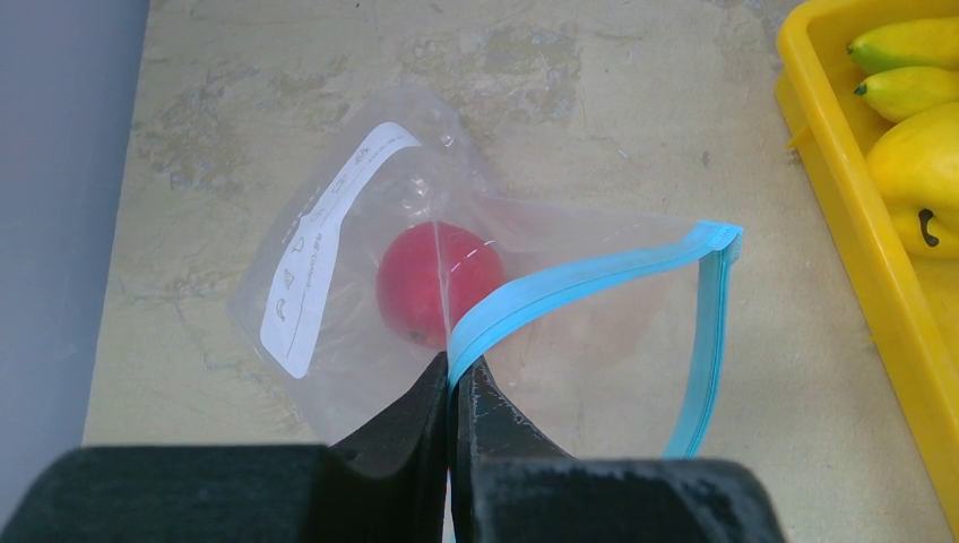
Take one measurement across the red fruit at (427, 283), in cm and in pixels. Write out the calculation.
Physical span ≈ 7.4 cm
Edge pixels: (389, 327), (472, 234)
Apparent span = √((472 − 389)² + (327 − 234)²) = 125 px
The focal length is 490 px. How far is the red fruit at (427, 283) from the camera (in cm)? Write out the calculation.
Depth = focal length × physical span ÷ apparent span = 490 × 7.4 ÷ 125 = 29.0 cm
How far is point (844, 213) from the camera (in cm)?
27.1
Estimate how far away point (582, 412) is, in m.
0.310
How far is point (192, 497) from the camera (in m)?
0.030
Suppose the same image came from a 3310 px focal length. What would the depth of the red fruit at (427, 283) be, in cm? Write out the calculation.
Depth = focal length × physical span ÷ apparent span = 3310 × 7.4 ÷ 125 = 196.0 cm
